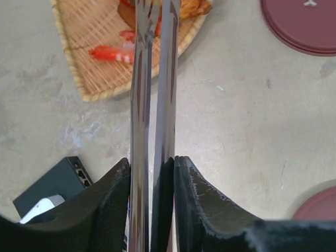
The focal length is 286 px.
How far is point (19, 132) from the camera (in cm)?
41.0
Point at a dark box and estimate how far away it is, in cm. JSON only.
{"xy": [55, 184], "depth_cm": 35.7}
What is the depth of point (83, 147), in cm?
37.8
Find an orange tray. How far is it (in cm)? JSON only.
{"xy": [79, 31], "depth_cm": 36.8}
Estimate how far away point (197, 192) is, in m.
0.095
